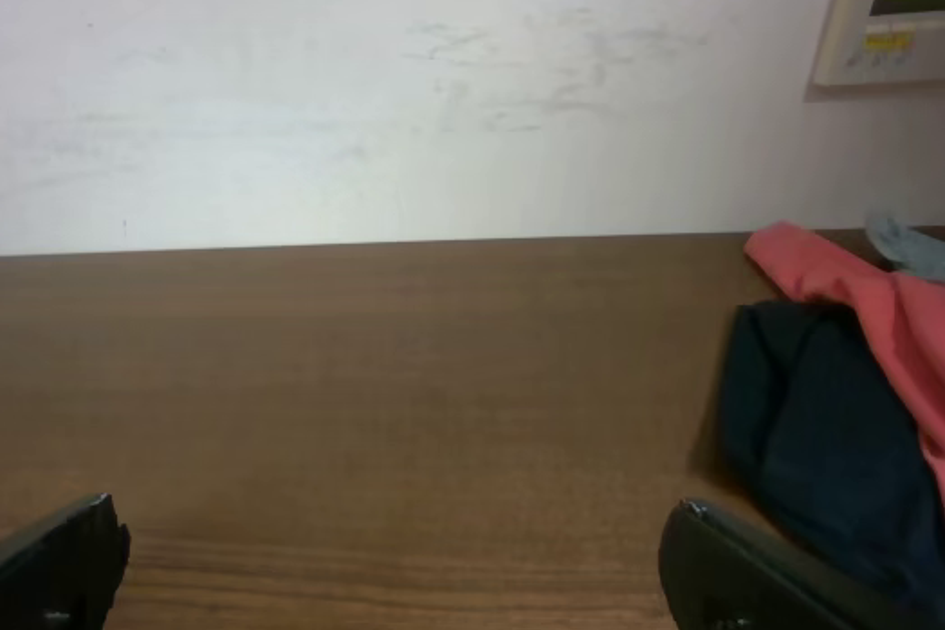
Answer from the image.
Quick check: fingertips to the pink fabric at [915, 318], along the approach axis, how far?
1: 37.7 cm
2: 16.3 cm
3: 24.8 cm

3: 24.8 cm

what's the side-to-side gap from the fingers to the pink fabric
1: right 31.6 cm
2: left 31.6 cm

1: right 31.6 cm

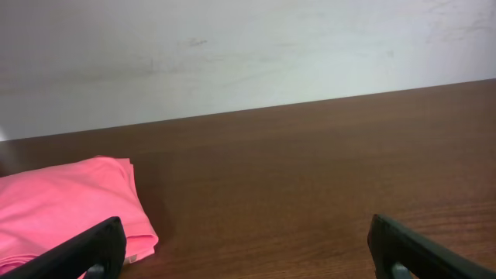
Quick check: fingertips to the pink fabric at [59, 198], along the approach axis, how far?
1: 14.6 cm
2: 6.6 cm

1: 14.6 cm

what's the side-to-side gap from the fingers to the pink fabric
1: right 20.7 cm
2: left 20.7 cm

2: left 20.7 cm

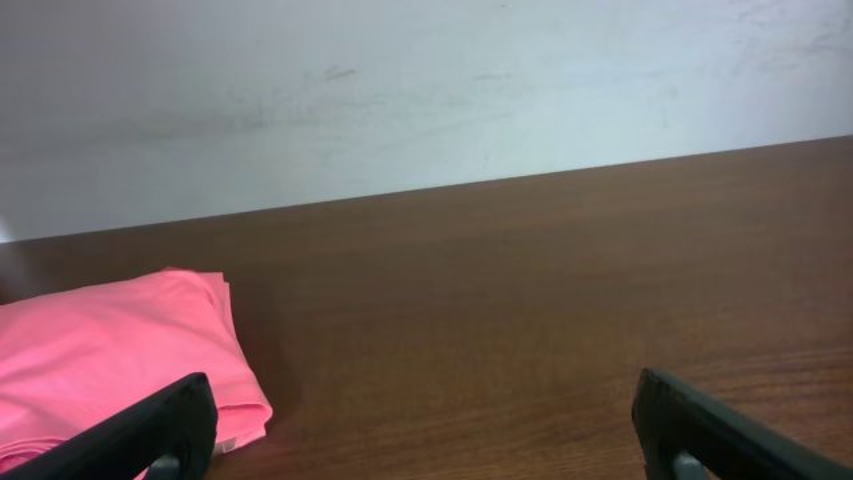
Quick check: fingertips to the pink fabric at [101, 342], along the approach axis, how far?
1: 14.5 cm
2: 7.1 cm

1: 14.5 cm

what's the side-to-side gap from the fingers to the pink fabric
1: left 20.7 cm
2: right 20.7 cm

1: left 20.7 cm

